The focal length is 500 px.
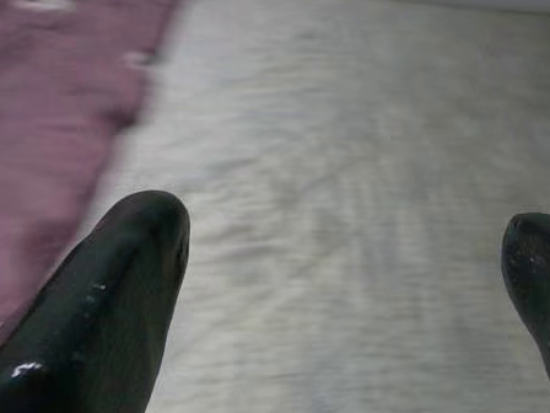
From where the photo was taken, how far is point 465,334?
0.484 metres

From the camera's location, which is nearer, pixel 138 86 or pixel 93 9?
pixel 138 86

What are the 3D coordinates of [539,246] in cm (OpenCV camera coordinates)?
(4.7, 0.7, 8.6)

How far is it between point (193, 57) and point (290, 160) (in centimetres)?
34.3

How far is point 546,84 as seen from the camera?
0.950 meters

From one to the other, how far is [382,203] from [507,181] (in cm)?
20.7

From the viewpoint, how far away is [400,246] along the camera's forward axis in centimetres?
57.4

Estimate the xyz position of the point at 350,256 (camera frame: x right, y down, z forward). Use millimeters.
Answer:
(85, 56, 557)

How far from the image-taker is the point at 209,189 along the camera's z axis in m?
0.634

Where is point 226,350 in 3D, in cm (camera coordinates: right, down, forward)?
(-4.3, 13.0, 46.0)

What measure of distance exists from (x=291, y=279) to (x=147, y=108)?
0.390 meters

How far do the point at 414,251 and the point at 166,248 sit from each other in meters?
0.514

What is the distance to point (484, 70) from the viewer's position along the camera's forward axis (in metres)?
0.973

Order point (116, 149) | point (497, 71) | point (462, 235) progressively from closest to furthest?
1. point (462, 235)
2. point (116, 149)
3. point (497, 71)

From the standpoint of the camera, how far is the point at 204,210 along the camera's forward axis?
0.603m

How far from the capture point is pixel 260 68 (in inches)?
35.21

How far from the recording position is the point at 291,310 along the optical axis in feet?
1.631

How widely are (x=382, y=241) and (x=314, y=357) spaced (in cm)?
17.8

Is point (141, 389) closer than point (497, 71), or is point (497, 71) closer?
point (141, 389)

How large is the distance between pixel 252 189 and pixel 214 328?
212 mm

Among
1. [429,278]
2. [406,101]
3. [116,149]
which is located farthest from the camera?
[406,101]

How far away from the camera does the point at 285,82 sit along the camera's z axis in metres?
0.862

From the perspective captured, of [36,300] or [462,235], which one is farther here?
[462,235]
